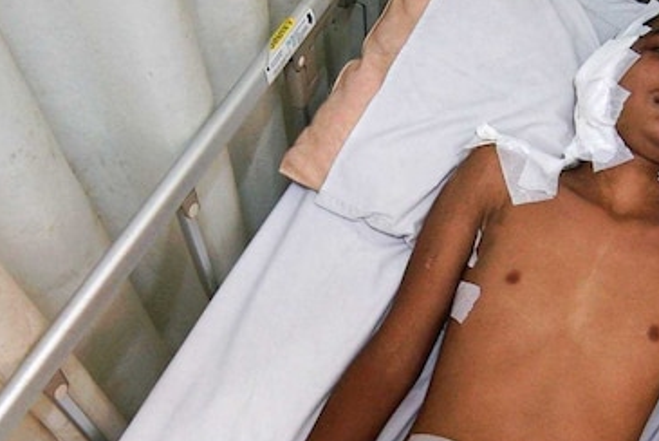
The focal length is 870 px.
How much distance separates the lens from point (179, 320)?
1855mm

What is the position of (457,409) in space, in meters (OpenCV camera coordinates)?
(0.22, 0.32, 1.44)

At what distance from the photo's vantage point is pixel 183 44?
4.44ft

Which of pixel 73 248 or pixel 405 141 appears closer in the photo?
pixel 73 248

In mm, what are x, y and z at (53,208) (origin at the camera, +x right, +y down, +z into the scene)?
(-399, -14, 1295)

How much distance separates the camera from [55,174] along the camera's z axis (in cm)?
127

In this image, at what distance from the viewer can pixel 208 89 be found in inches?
57.9

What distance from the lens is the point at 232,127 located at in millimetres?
1507

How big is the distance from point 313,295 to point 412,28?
1.89ft

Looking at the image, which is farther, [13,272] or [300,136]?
[300,136]

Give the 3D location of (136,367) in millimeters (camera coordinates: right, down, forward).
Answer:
(-384, 295, 1741)

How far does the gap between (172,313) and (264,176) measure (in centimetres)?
36

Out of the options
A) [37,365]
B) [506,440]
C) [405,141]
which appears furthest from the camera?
[405,141]

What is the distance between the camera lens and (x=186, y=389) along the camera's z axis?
151 cm

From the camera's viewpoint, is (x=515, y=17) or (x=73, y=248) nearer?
(x=73, y=248)

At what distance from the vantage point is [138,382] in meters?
1.77

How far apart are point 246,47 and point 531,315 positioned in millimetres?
681

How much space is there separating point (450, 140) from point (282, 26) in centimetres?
40

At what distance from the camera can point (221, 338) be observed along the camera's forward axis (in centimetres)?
158

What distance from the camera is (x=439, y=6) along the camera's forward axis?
1.79 meters

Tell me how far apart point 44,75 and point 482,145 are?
31.4 inches

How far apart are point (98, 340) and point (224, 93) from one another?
505 millimetres

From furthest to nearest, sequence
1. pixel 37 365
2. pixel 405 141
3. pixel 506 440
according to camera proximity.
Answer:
pixel 405 141 → pixel 506 440 → pixel 37 365
